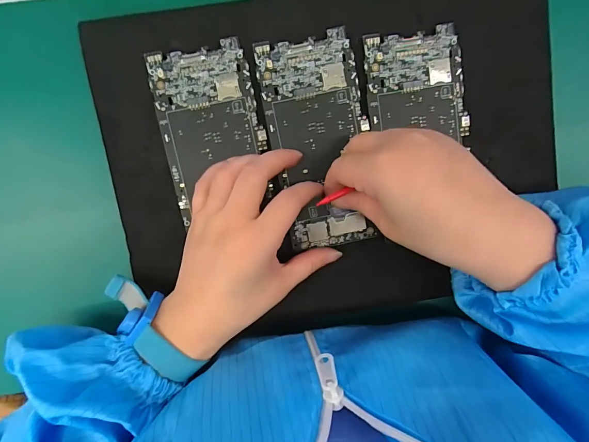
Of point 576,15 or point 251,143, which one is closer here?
point 251,143

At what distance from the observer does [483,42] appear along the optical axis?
0.834 ft

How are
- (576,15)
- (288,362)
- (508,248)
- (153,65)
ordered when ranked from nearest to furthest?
(508,248) → (288,362) → (153,65) → (576,15)

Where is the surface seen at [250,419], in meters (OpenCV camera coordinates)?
(-0.024, 0.106, 0.185)

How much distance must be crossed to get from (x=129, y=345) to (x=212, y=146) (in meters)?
0.151

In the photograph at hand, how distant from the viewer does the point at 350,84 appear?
10.09 inches

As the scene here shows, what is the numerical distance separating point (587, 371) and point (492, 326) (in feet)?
0.228

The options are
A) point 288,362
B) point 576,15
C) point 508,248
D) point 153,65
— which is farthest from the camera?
point 576,15

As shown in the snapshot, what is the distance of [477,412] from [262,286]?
0.140 meters

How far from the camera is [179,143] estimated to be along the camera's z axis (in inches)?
10.11

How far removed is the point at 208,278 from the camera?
224mm

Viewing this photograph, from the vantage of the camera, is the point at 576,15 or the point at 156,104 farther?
the point at 576,15

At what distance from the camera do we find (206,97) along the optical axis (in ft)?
0.828

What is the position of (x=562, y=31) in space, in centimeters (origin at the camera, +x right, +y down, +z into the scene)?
(29.4, -20.8, 37.7)

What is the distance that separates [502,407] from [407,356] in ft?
0.171

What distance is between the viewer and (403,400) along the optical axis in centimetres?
19.0

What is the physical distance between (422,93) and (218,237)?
0.184m

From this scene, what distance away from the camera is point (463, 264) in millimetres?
190

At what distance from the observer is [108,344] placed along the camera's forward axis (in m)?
0.235

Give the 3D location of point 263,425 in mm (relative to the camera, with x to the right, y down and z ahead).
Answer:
(-16, 107, 180)

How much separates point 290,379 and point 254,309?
5.3cm

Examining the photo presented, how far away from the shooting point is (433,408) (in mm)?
186

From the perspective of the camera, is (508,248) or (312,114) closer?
(508,248)
